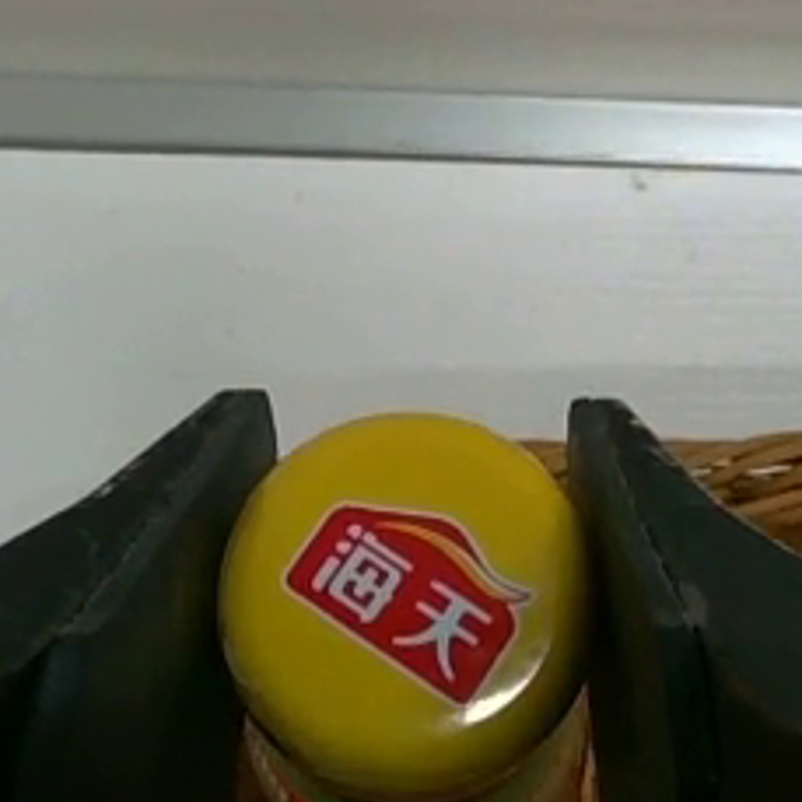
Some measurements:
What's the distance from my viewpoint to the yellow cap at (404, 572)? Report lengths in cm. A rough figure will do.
Approximately 12 cm.

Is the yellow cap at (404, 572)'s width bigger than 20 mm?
Yes.

